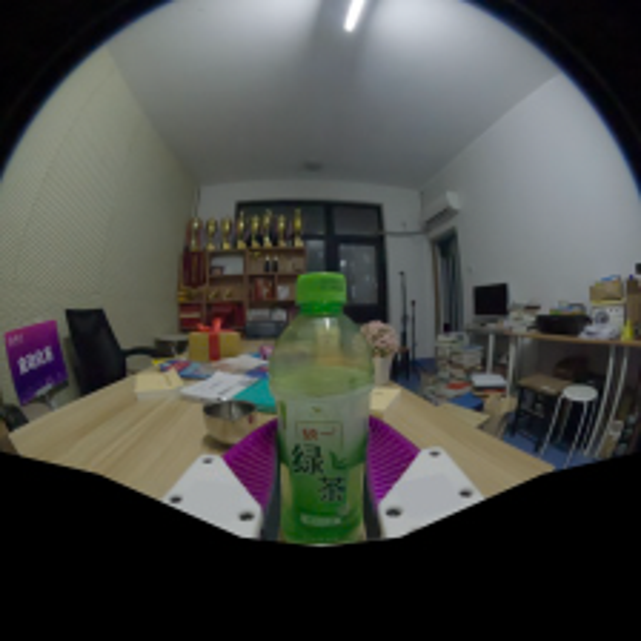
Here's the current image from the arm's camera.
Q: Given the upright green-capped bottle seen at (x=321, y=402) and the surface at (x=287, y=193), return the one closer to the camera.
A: The upright green-capped bottle seen at (x=321, y=402).
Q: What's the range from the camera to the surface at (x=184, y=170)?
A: Approximately 2.55 metres.
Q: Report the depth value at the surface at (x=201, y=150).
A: Approximately 2.28 metres.
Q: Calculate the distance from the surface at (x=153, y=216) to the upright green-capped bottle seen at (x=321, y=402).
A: Approximately 2.90 metres.
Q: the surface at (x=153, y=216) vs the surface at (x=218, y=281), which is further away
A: The surface at (x=218, y=281).
